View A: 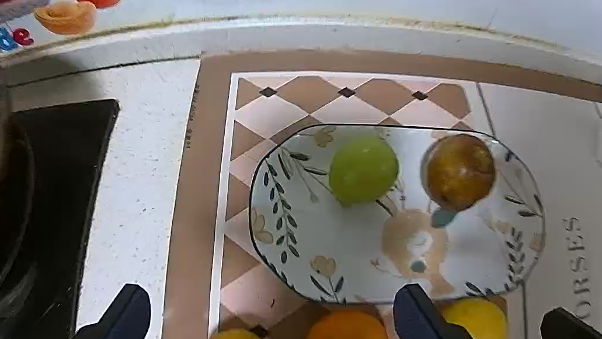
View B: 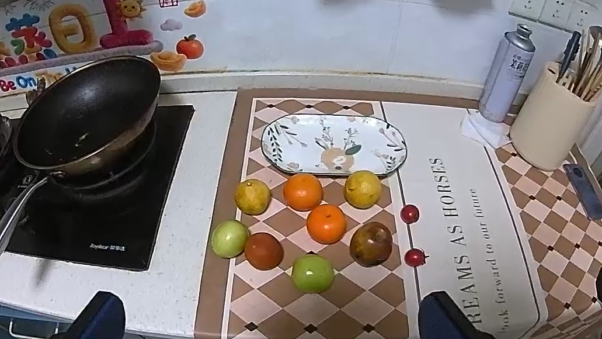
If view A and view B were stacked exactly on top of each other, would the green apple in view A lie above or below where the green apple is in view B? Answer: above
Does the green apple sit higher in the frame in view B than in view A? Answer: no
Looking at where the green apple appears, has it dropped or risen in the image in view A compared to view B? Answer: risen
